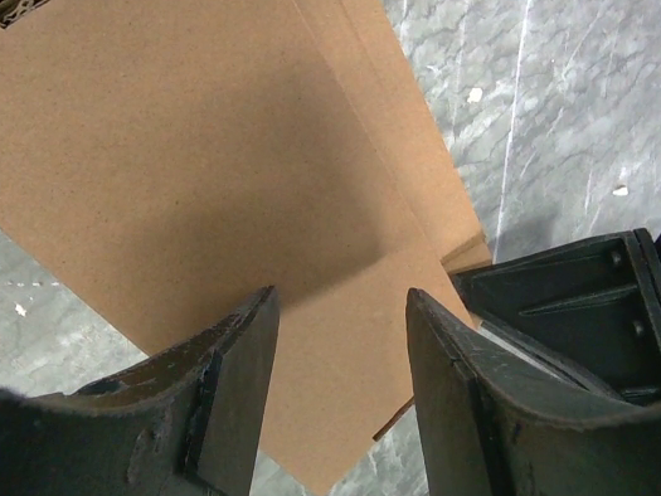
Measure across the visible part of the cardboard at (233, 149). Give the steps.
Actual size ≈ 9.3 cm
Edges: (97, 309), (318, 51)
Size in pixels = √((318 − 97)² + (309 − 51)²) = 340 px
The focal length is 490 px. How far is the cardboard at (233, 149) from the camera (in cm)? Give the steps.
Depth = focal length × actual size ÷ size in pixels = 490 × 9.3 ÷ 340 = 13.4 cm
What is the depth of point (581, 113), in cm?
27.9
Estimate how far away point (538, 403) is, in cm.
6.6
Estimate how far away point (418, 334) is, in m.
0.129
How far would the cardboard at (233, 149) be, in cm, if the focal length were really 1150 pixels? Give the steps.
Depth = focal length × actual size ÷ size in pixels = 1150 × 9.3 ÷ 340 = 31.5 cm
